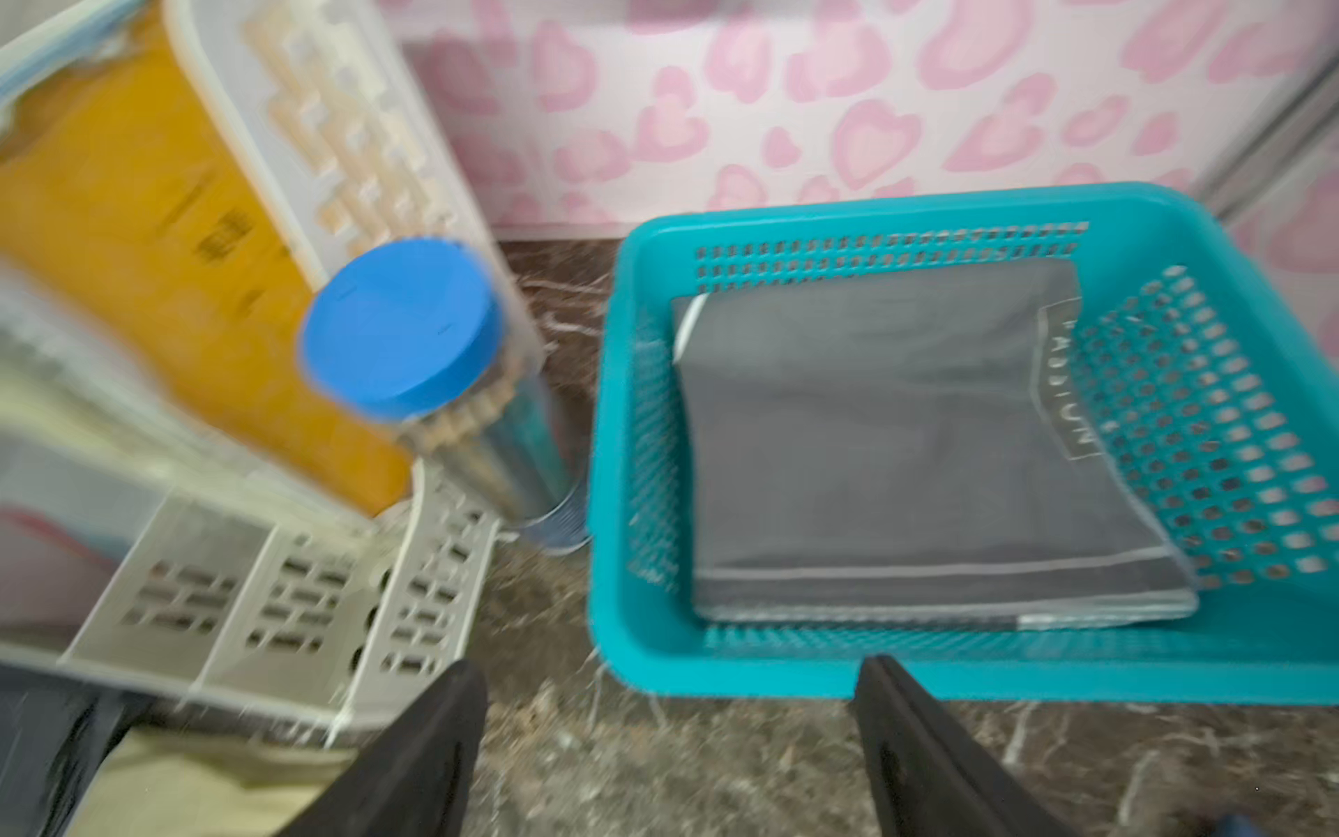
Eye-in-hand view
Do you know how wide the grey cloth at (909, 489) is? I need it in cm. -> Somewhere near 24.3 cm.
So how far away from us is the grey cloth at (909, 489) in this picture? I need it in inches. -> Roughly 11.1 in from the viewpoint.
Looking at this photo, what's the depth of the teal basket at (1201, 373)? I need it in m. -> It's roughly 0.266 m from the lens.
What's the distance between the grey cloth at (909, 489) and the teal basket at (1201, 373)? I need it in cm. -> It's about 17.1 cm.
